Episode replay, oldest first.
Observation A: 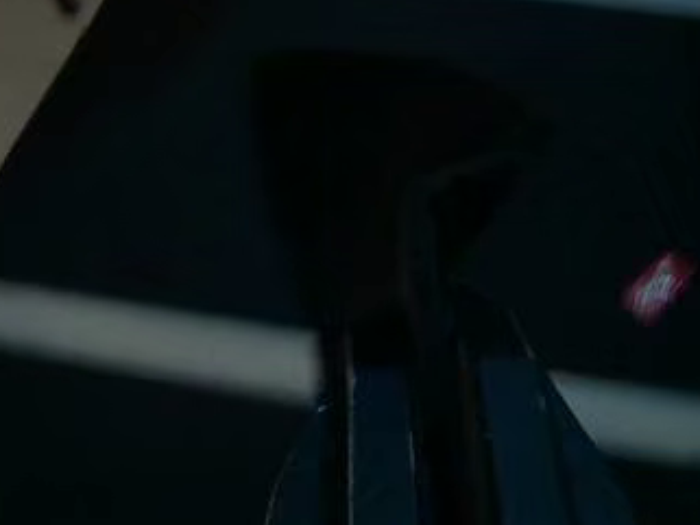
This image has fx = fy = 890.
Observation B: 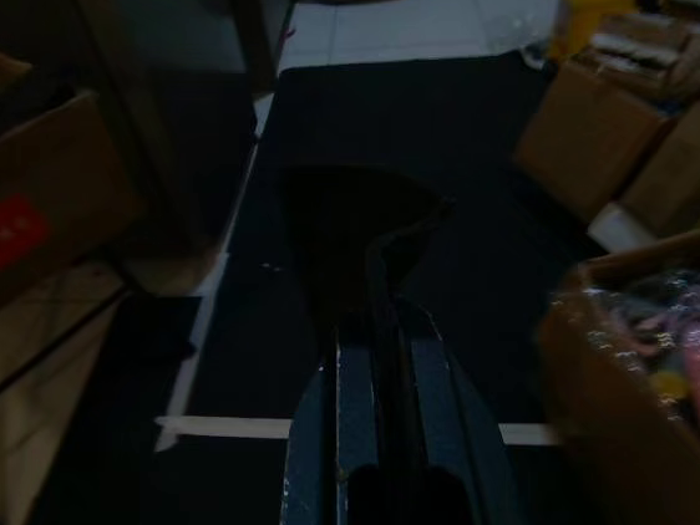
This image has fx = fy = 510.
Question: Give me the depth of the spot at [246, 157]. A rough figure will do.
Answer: roughly 1349 mm

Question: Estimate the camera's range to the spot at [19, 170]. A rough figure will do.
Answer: roughly 528 mm

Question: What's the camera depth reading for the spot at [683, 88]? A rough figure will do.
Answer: roughly 848 mm

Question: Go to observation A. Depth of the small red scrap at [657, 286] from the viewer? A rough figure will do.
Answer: roughly 907 mm

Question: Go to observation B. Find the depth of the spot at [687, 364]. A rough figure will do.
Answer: roughly 474 mm

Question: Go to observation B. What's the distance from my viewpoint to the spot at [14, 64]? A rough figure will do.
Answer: roughly 646 mm

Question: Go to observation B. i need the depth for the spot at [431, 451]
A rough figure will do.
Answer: roughly 68 mm

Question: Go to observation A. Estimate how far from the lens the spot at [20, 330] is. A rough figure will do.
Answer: roughly 962 mm

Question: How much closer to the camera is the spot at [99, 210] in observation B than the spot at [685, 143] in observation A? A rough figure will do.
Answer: 377 mm

